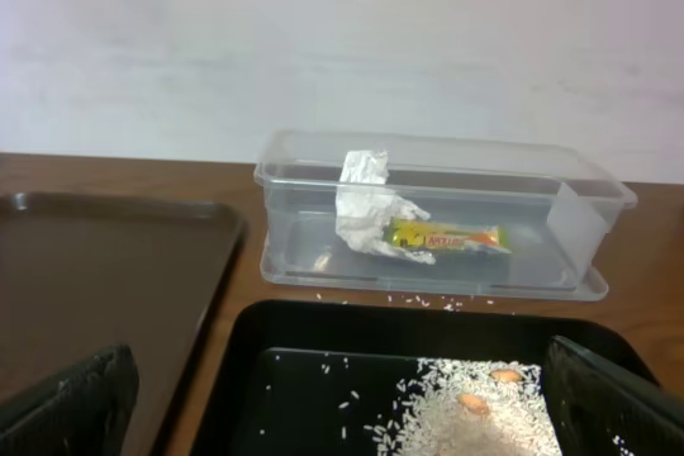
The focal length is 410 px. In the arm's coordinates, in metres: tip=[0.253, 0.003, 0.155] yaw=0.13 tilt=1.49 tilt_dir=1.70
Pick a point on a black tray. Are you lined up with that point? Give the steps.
Black tray: pixel (288, 333)
Spot straight below the gripper: below the image
Offset right in the image ≈ -0.030 m
Offset up in the image ≈ 0.162 m
Image right, in the arm's axes = (cos(yaw), sin(yaw)) = (cos(0.13), sin(0.13)) = (0.992, 0.130)
Image up, in the arm's axes = (-sin(yaw), cos(yaw)) = (-0.130, 0.992)
Move = offset right × image right + offset up × image up = -0.030 × (0.992, 0.130) + 0.162 × (-0.130, 0.992) = (-0.051, 0.157) m
New position = tip + move = (0.253, 0.003) + (-0.051, 0.157) = (0.202, 0.160) m
Length of the move = √((-0.051)² + 0.157²) = 0.165 m
Lined up (within 0.02 m)? 0.165 ≥ 0.02, so no
